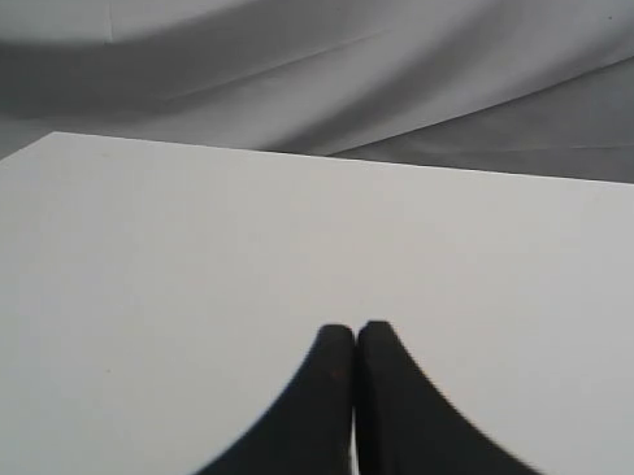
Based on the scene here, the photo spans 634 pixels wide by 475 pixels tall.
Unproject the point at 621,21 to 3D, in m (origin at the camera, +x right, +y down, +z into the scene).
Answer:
(0.520, -0.369, 1.069)

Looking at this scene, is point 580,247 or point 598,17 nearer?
point 580,247

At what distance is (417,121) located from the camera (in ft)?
3.97

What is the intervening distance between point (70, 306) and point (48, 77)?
34.67 inches

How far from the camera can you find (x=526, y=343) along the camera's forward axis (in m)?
0.43

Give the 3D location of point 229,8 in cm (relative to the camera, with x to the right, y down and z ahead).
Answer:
(-15.1, -39.6, 111.1)

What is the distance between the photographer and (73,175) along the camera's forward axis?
27.36 inches

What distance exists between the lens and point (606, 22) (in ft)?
3.52

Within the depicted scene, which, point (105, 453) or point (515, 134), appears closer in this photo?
point (105, 453)

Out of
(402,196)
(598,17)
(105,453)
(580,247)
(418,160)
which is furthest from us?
(418,160)

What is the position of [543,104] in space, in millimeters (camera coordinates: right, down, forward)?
(421, -247, 1167)

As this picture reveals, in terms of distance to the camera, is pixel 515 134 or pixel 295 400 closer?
pixel 295 400

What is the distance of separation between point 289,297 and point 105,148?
1.268 feet

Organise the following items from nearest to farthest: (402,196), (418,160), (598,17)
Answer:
(402,196)
(598,17)
(418,160)

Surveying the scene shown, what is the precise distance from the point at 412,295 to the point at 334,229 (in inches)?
4.84

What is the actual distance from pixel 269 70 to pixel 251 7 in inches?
4.67

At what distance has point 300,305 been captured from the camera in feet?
1.57

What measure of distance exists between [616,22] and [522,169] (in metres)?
0.31

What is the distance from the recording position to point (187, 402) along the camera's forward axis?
1.296 ft

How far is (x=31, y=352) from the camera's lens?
17.45 inches

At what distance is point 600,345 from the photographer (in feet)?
1.41

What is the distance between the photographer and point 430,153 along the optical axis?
125.1cm

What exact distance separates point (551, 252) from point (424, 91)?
0.70 metres
